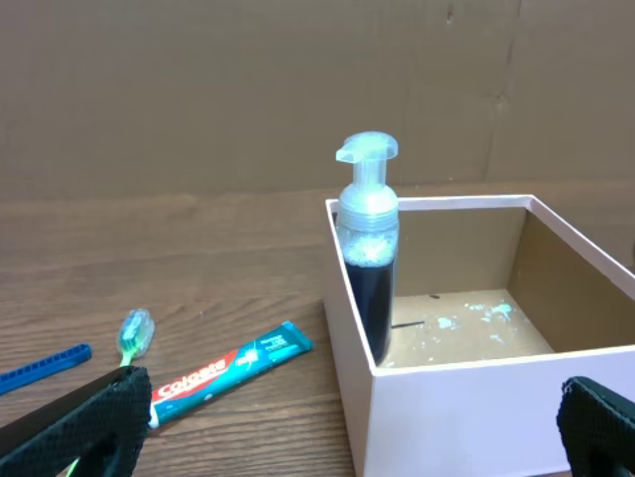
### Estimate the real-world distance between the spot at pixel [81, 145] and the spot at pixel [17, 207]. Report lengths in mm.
113 mm

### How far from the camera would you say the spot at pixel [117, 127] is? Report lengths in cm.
55.1 cm

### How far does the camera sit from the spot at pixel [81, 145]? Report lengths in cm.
55.6 cm

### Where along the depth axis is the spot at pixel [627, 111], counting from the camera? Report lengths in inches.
25.1 in

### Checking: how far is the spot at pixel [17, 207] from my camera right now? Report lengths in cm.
56.6 cm

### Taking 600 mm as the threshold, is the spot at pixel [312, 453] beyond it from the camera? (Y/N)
N

